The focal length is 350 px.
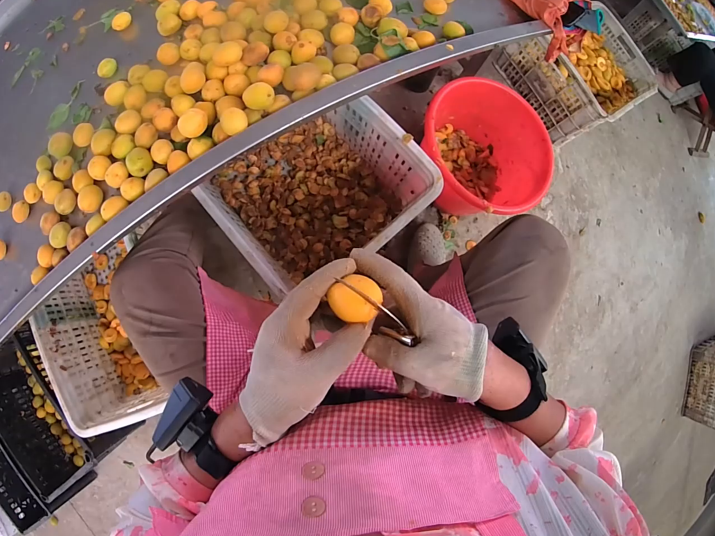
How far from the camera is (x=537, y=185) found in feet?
2.188

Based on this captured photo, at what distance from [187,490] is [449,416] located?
24.2 cm

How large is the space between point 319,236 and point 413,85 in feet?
1.783

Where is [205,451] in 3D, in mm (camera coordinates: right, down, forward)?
(-119, 148, 232)

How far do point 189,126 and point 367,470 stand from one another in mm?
426

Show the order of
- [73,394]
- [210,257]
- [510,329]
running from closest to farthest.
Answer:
[510,329], [73,394], [210,257]

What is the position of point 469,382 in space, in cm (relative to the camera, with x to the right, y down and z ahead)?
(8.6, 8.3, 24.0)

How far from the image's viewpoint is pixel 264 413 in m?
0.233

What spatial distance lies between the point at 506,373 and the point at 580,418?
0.467 ft

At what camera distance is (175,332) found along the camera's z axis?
414 millimetres

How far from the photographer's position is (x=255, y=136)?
385 mm

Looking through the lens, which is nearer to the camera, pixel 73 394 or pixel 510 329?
pixel 510 329

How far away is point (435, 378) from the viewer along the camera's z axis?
9.55 inches

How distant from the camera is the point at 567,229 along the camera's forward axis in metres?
0.946

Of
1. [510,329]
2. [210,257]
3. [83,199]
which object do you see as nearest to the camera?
[510,329]

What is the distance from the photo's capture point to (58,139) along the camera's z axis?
0.372 meters

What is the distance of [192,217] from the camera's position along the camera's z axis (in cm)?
61.9

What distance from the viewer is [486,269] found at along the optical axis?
0.474 m

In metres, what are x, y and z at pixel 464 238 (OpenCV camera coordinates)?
(0.288, -0.082, 0.898)

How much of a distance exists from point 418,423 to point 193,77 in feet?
1.602

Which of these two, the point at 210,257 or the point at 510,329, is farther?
the point at 210,257

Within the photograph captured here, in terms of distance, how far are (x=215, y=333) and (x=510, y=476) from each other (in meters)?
0.403

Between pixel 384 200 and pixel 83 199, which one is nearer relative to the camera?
pixel 83 199
